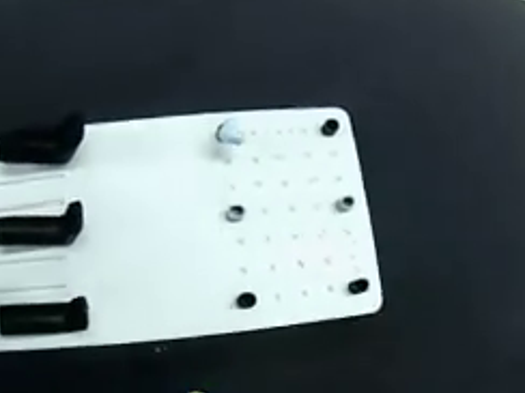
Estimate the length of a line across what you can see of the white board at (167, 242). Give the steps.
Actual size ≈ 15.9 cm
Opposite edges: (156, 119), (176, 339)
Size in pixels = √((176 − 156)² + (339 − 119)²) = 221 px
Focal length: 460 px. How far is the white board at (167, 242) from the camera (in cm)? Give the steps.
Distance = focal length × actual size ÷ size in pixels = 460 × 15.9 ÷ 221 = 33.1 cm
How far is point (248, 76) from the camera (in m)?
0.341
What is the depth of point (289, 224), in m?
0.316
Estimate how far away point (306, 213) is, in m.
0.318
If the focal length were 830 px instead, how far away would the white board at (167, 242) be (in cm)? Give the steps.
Distance = focal length × actual size ÷ size in pixels = 830 × 15.9 ÷ 221 = 59.7 cm
